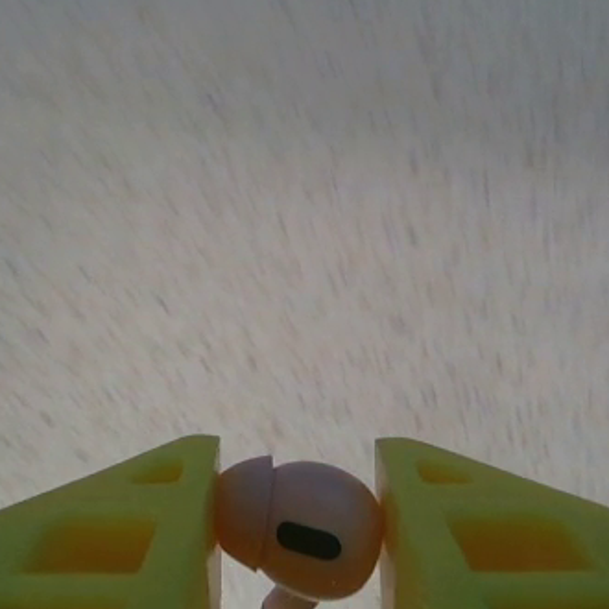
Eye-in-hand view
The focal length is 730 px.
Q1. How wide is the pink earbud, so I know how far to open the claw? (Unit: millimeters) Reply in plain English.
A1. The span of the pink earbud from edge to edge is 17 mm.

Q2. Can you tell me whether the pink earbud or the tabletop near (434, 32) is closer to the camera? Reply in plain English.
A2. Checking the pink earbud against the tabletop, the one with less depth is the pink earbud.

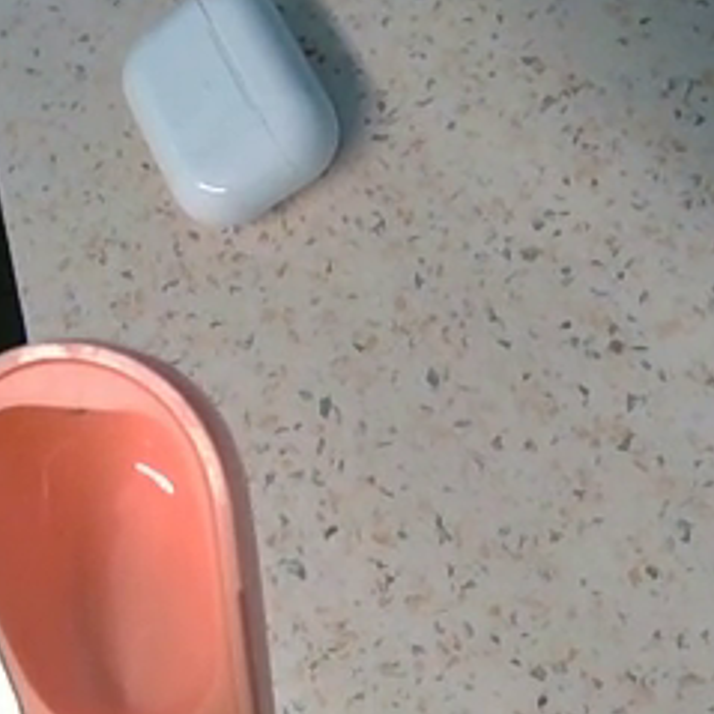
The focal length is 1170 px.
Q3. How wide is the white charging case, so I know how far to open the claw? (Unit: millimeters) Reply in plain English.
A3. The span of the white charging case from edge to edge is 44 mm.

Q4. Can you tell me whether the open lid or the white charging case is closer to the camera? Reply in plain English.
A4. Checking the open lid against the white charging case, the one with less depth is the open lid.

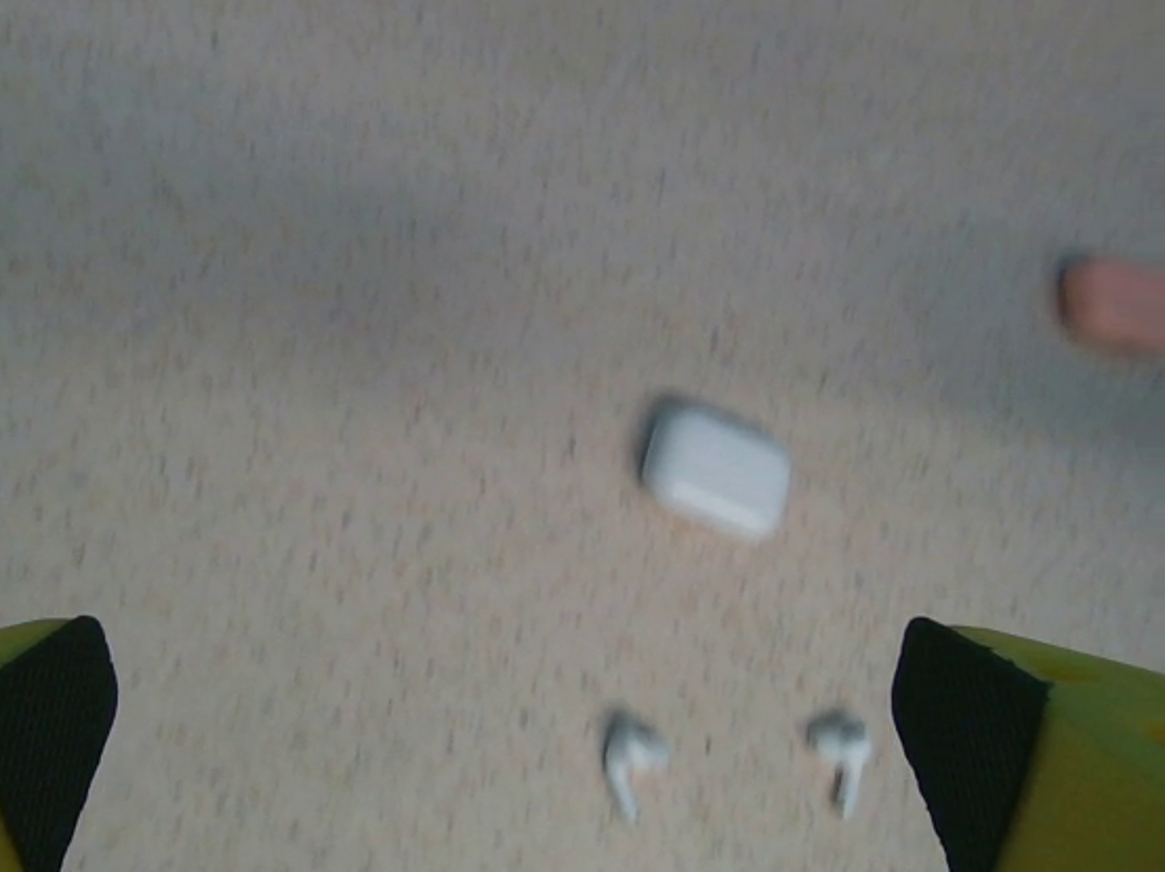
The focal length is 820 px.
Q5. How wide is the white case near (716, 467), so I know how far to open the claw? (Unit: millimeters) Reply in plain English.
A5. The span of the white case near (716, 467) from edge to edge is 61 mm.

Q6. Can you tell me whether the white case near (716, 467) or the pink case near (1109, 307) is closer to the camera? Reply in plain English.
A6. Checking the white case near (716, 467) against the pink case near (1109, 307), the one with less depth is the white case.

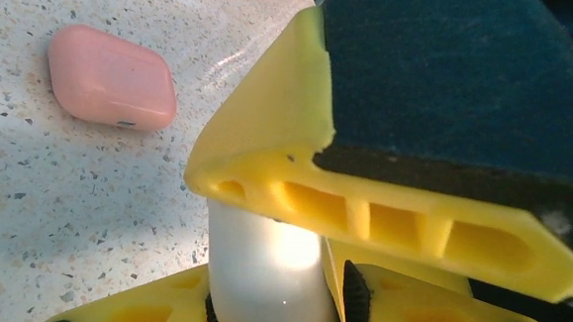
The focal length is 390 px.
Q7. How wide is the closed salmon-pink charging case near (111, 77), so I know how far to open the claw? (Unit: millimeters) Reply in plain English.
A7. The span of the closed salmon-pink charging case near (111, 77) from edge to edge is 58 mm.

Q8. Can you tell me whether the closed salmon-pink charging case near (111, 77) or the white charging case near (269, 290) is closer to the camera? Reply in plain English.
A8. Checking the closed salmon-pink charging case near (111, 77) against the white charging case near (269, 290), the one with less depth is the white charging case.

